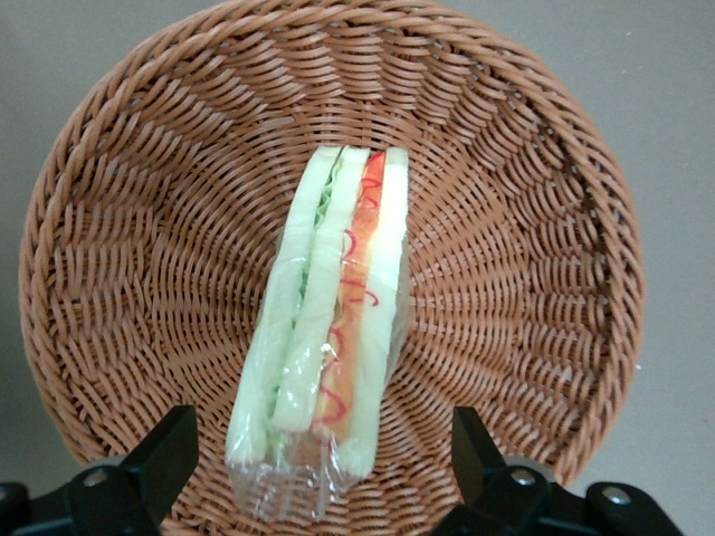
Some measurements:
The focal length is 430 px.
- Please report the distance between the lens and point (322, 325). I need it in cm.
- Depth: 15.0 cm.
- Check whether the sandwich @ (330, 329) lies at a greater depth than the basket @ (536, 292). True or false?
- false
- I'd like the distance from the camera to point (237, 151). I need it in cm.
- Approximately 22.9 cm.
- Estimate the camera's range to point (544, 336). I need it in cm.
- Around 23.9 cm.
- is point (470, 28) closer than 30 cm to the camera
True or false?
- true
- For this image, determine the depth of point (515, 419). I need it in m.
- Estimated at 0.243 m.
